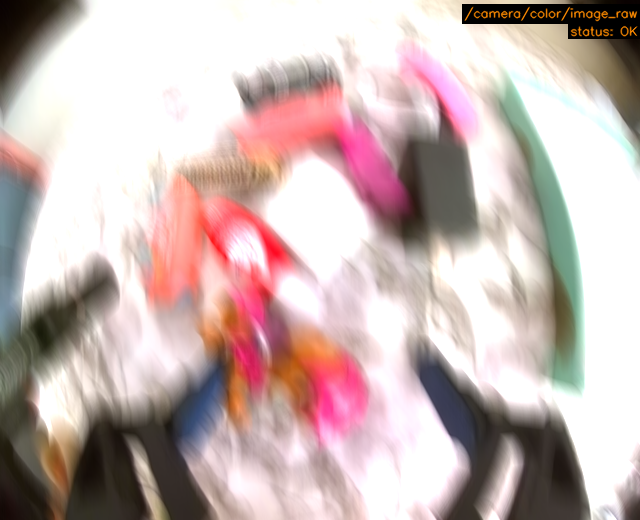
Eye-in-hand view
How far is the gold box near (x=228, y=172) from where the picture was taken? approx. 12 centimetres
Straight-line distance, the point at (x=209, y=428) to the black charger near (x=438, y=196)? approx. 18 centimetres
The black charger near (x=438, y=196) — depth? approx. 9 centimetres
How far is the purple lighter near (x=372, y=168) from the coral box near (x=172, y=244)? approx. 12 centimetres
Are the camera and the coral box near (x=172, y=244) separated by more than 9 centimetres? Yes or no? yes
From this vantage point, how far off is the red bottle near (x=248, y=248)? approx. 11 centimetres
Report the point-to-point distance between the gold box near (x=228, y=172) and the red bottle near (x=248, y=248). approx. 5 centimetres
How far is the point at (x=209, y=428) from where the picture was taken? approx. 12 centimetres
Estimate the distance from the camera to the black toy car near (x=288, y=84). approx. 12 centimetres
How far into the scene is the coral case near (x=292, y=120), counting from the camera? approx. 12 centimetres
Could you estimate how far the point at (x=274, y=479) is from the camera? approx. 11 centimetres
